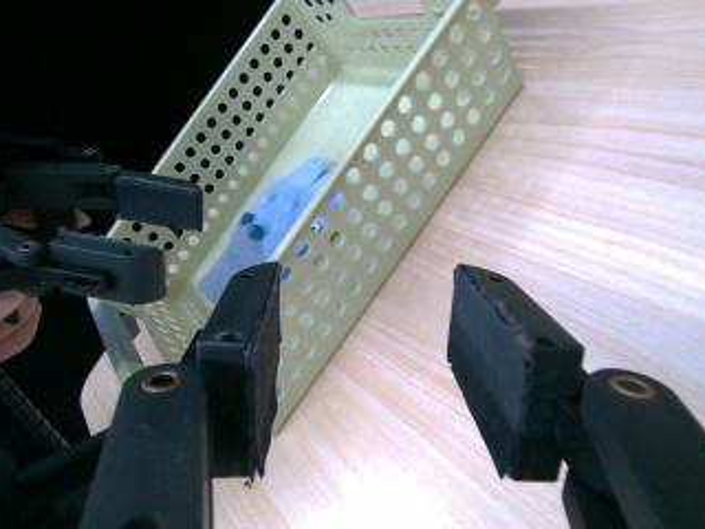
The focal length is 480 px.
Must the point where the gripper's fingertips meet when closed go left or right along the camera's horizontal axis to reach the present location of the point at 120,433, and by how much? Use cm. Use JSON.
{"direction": "left", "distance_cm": 2.9}

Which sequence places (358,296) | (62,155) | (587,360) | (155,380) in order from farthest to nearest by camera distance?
(358,296) > (62,155) > (587,360) > (155,380)

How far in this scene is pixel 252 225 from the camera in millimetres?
350

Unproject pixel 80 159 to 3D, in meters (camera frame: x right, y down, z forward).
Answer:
(-0.136, -0.053, 0.229)

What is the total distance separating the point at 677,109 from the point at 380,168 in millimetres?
141

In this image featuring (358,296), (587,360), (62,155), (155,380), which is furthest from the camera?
(358,296)

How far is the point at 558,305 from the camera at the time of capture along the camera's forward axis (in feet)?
0.739

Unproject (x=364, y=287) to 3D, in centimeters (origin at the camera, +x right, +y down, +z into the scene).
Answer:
(0.7, 1.3, 27.9)

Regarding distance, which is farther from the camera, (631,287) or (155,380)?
(631,287)

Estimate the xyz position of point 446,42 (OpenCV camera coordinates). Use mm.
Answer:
(47, -112, 244)

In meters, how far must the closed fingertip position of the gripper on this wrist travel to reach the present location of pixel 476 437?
0.138

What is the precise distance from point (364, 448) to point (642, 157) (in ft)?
0.642

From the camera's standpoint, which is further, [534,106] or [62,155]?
[534,106]

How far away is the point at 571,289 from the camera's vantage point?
225 mm

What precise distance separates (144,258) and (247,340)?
0.119 meters

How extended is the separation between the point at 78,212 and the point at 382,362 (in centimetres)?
18.0

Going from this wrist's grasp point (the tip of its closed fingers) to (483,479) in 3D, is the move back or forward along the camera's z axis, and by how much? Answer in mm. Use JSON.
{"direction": "forward", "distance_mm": 97}

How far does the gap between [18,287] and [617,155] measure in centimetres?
27.1

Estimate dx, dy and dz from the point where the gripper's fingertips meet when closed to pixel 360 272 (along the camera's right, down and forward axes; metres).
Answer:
(0.003, -0.004, 0.159)

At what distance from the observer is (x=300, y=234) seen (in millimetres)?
233

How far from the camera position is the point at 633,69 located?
257mm

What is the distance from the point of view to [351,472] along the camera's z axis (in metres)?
0.247

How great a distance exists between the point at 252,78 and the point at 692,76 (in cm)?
29.2

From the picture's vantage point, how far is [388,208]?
26.8 cm

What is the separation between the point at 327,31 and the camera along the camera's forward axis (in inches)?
15.59

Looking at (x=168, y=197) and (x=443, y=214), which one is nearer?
(x=168, y=197)

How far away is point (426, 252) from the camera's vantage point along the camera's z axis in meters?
0.284
